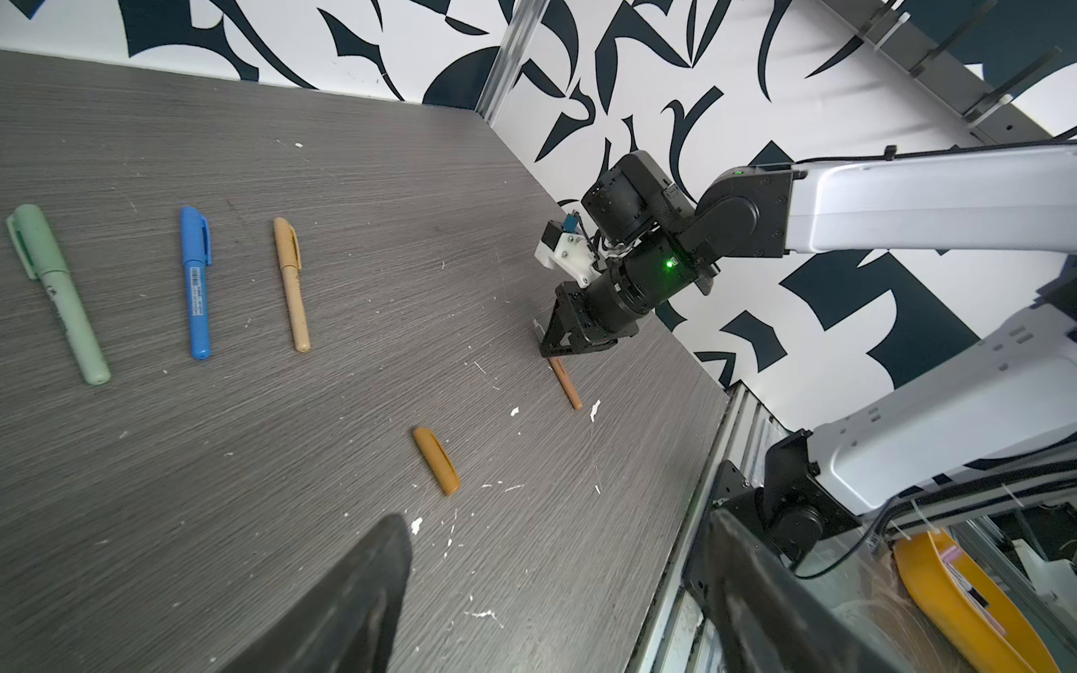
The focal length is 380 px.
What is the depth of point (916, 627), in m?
0.541
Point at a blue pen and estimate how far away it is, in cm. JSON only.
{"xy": [192, 222], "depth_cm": 31.2}
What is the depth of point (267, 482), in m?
0.252
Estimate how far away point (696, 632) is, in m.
0.364
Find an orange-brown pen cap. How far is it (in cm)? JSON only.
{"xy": [428, 442], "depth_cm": 31.5}
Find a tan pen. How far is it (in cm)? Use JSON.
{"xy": [282, 230], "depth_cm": 35.3}
